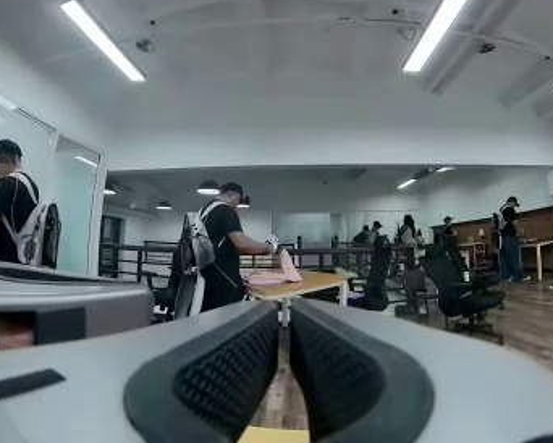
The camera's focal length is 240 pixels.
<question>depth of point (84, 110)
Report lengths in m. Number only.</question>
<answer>2.975</answer>
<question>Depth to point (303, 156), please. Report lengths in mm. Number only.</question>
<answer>3356</answer>
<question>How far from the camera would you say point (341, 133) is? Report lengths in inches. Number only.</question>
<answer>132.4</answer>
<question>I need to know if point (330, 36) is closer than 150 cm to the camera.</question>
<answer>no</answer>
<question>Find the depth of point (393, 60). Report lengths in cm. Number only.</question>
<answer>288.5</answer>
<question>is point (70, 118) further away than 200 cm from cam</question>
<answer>yes</answer>
